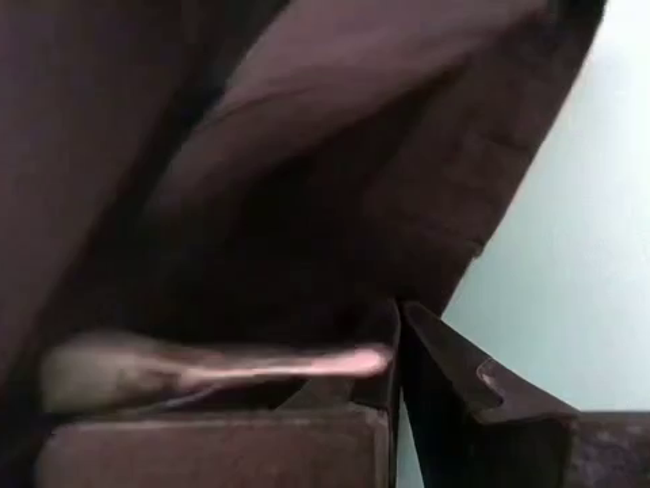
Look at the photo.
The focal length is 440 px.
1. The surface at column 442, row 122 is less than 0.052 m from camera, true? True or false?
False.
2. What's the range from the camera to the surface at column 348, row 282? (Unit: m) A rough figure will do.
0.12 m.
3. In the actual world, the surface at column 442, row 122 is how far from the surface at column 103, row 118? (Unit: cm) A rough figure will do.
9 cm.
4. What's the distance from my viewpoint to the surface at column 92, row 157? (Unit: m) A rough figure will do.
0.11 m.
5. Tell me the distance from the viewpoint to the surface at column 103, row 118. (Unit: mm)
112 mm.
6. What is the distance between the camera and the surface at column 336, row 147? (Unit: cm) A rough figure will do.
12 cm.
